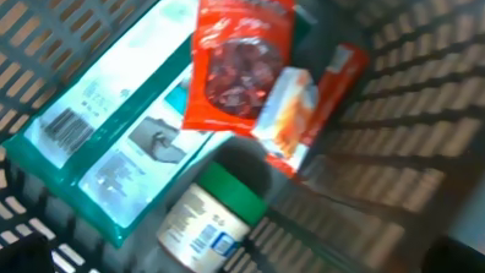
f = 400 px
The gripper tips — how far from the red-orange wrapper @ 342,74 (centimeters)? 35.2 centimeters.
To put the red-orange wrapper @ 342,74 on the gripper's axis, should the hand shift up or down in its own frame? Down.
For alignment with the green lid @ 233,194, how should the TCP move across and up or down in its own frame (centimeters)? Left by 0.2 centimeters, then down by 13.7 centimeters.
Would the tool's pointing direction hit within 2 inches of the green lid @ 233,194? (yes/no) No.
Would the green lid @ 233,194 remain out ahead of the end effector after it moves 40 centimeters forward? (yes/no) No.
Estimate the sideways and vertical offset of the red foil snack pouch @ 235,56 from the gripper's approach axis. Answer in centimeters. Left by 0.1 centimeters, then down by 4.1 centimeters.
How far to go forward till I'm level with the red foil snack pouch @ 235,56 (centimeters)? 28.5 centimeters.
